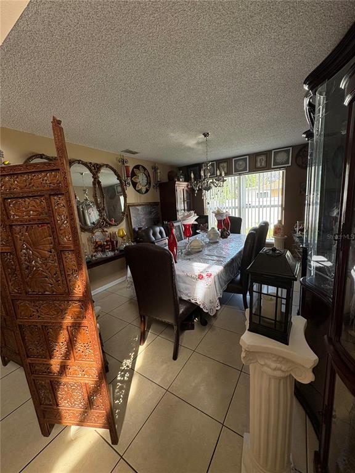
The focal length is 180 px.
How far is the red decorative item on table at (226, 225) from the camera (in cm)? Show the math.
Endpoints: (227, 215), (227, 232)
Actual size ≈ 29.0 cm
Apparent size = 232 − 215 = 17 px
Depth = focal length × actual size ÷ apparent size = 180 × 29.0 ÷ 17 = 307.1 cm
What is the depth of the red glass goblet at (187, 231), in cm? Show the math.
Endpoints: (187, 223), (187, 238)
Actual size ≈ 23.8 cm
Apparent size = 238 − 223 = 15 px
Depth = focal length × actual size ÷ apparent size = 180 × 23.8 ÷ 15 = 285.6 cm
